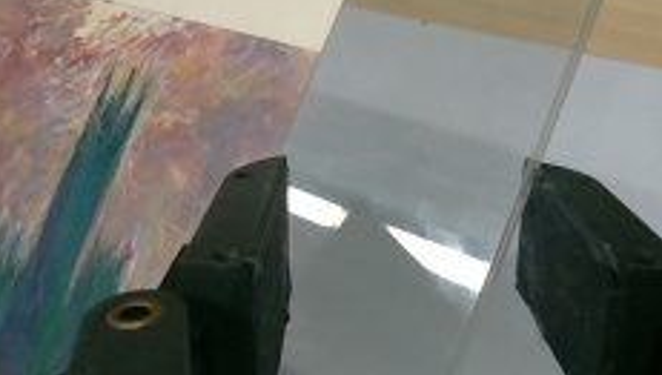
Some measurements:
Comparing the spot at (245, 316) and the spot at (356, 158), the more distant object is the spot at (356, 158).
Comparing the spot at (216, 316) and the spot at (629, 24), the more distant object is the spot at (629, 24).
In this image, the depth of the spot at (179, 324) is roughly 66 millimeters.
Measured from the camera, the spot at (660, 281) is 67 millimeters away.
